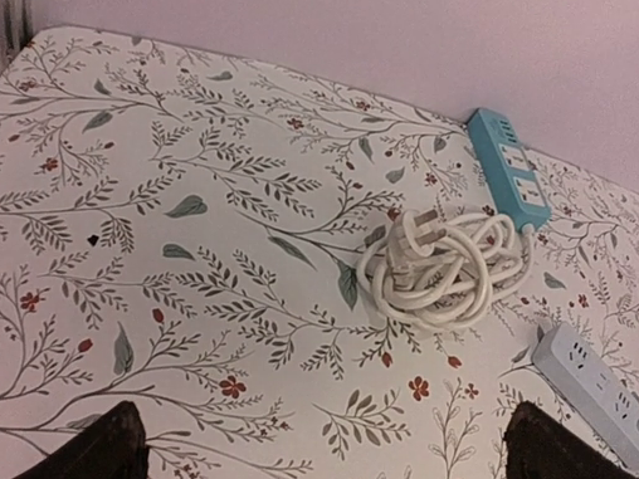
What's the depth to the spot at [169, 142]?
A: 23.6 cm
B: 33.2 cm
C: 46.8 cm
Answer:
B
Tell me which of the spot at [330, 434] and the spot at [523, 460] is more distant from the lens.
A: the spot at [523, 460]
B: the spot at [330, 434]
Answer:
B
In this picture, how far from the camera is the spot at [409, 469]?
A: 11.5 cm
B: 24.8 cm
C: 5.3 cm
D: 53.4 cm
Answer:
B
Please compute the straight-line distance between the spot at [523, 460] and the spot at [428, 259].
A: 37.0 cm
B: 21.9 cm
Answer:
B
Okay, the spot at [428, 259] versus the spot at [365, 219]: which one's closer to the camera?
A: the spot at [428, 259]
B: the spot at [365, 219]
Answer:
A
